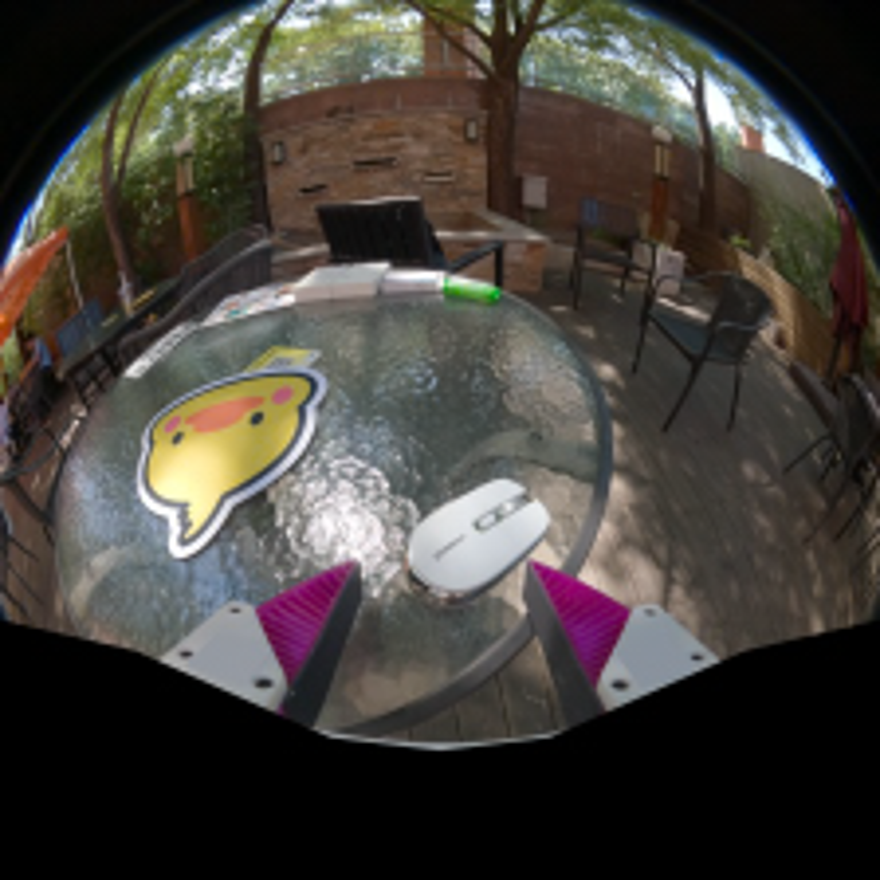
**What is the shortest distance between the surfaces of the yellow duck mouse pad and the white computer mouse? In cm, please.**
13 centimeters

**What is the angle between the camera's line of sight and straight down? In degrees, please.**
46 deg

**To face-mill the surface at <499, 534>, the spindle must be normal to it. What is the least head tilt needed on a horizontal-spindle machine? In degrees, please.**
80 deg

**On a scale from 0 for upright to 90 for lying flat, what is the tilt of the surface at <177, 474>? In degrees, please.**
90 deg

